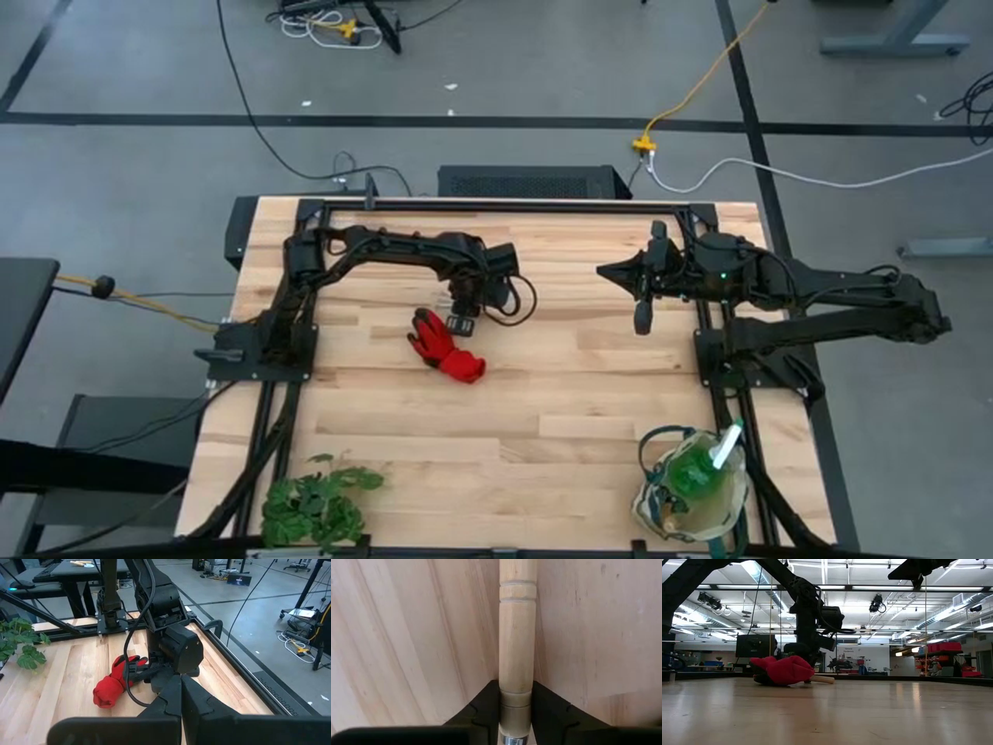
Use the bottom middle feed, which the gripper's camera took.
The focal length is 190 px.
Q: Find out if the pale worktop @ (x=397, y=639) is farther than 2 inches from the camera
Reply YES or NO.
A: YES.
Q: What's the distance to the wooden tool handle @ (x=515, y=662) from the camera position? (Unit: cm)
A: About 8.8 centimetres.
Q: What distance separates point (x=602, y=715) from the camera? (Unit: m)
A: About 0.113 metres.
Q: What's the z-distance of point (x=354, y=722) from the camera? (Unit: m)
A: About 0.118 metres.
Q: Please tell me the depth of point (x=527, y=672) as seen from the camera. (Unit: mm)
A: About 90 millimetres.
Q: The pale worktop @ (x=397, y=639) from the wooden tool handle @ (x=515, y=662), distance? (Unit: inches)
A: About 2.6 inches.
